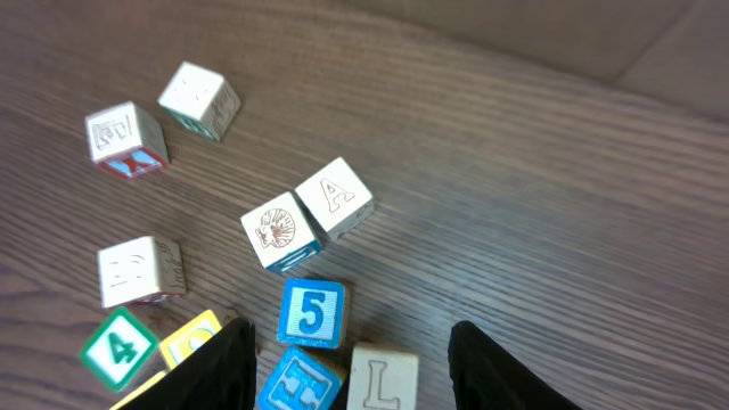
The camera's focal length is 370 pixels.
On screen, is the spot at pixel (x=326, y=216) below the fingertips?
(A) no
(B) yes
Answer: (A) no
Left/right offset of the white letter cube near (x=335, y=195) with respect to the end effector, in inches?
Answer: Left: 0.6 in
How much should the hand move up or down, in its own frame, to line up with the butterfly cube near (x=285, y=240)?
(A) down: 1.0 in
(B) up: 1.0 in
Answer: (A) down: 1.0 in
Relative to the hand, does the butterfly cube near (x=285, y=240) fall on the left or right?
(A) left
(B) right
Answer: (A) left
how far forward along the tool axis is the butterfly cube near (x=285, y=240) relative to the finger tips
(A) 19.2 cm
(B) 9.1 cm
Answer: (B) 9.1 cm
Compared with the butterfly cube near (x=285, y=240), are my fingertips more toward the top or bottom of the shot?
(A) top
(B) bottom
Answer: (B) bottom
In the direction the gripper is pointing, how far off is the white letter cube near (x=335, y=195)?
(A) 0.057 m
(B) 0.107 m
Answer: (B) 0.107 m
